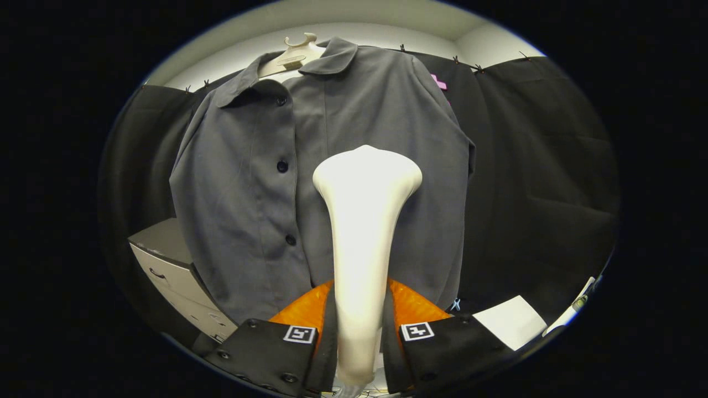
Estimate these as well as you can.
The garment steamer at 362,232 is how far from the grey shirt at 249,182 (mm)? approx. 173 millimetres
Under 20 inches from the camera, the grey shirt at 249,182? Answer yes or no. yes
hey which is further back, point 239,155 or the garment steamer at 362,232 point 239,155
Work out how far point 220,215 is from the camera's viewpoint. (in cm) approx. 20.4 centimetres
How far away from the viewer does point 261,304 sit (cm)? approx. 21.5 centimetres
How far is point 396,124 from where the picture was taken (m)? approx. 0.194 metres
